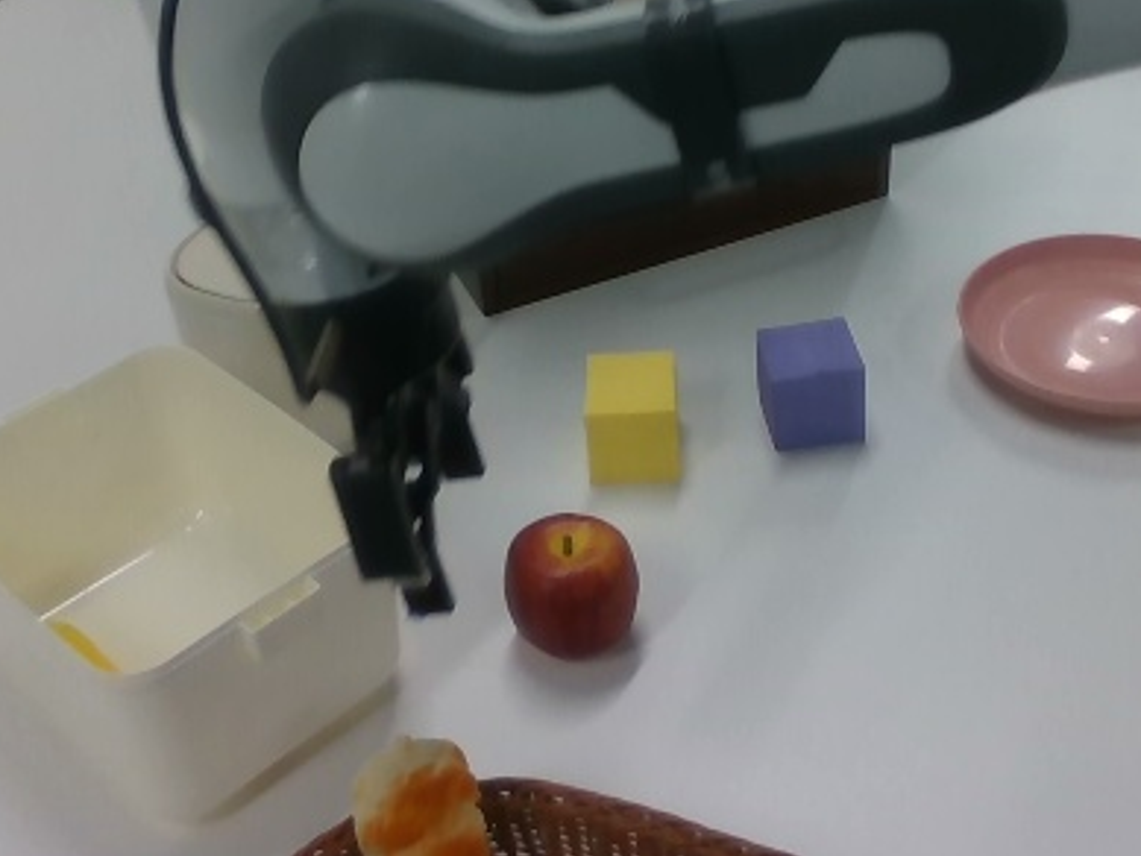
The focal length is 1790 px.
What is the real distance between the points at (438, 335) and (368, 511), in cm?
7.9
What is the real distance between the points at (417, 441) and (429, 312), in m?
0.063
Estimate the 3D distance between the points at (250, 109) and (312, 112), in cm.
10.9
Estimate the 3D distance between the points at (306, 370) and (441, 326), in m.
0.060
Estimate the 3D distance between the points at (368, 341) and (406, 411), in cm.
4.9
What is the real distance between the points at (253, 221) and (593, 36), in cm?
20.3
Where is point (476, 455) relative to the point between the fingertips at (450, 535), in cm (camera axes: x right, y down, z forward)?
1.1, -3.3, 2.8
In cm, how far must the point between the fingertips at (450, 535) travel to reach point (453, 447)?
4.6
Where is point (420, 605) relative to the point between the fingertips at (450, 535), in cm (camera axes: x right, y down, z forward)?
-1.0, 2.2, -5.1
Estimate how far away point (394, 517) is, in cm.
74.1
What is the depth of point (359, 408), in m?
0.754
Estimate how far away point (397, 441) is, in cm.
75.8
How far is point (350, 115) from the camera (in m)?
0.564
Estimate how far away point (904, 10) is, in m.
0.541
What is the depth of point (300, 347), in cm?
74.8
